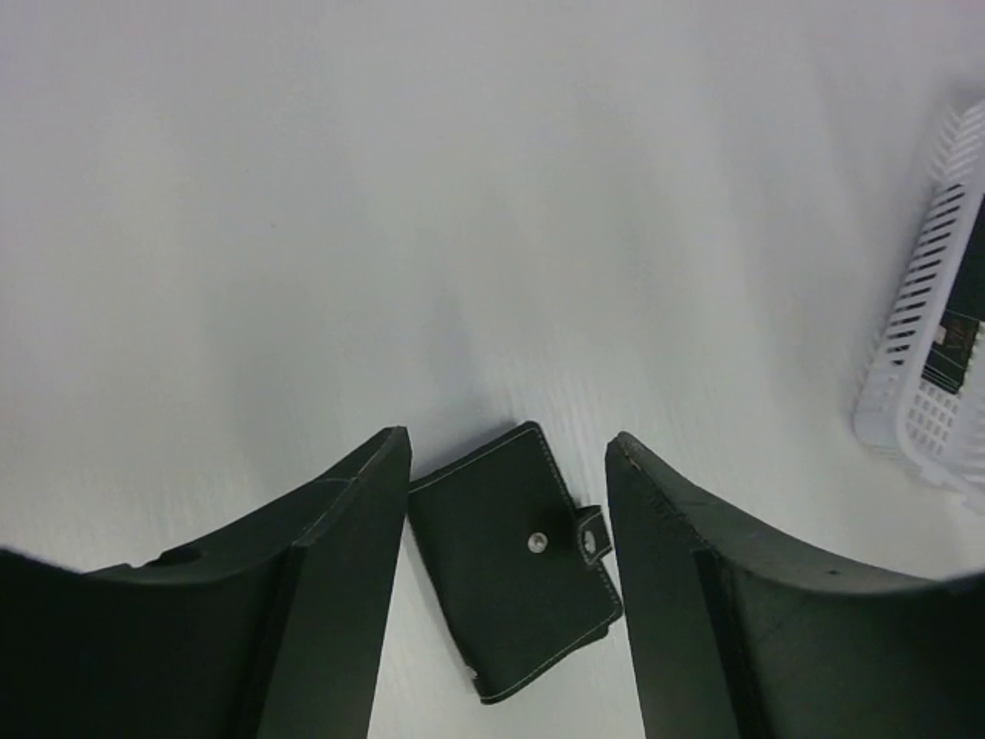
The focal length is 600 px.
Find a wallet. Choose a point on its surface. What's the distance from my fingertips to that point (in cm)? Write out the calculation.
Where the fingertips would meet: at (504, 448), depth ≈ 14.9 cm
Wallet: at (511, 555), depth ≈ 27.5 cm
Forward = object depth - fingertip depth = 27.5 - 14.9 = 12.6 cm
Right of the fingertips ≈ 0.4 cm
Down from the fingertips ≈ 6.5 cm
Distance = √(forward² + right² + down²) = √(12.6² + 0.4² + 6.5²) = 14.2 cm
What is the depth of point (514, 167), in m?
0.306
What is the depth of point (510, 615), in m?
0.273
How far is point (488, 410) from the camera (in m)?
0.291
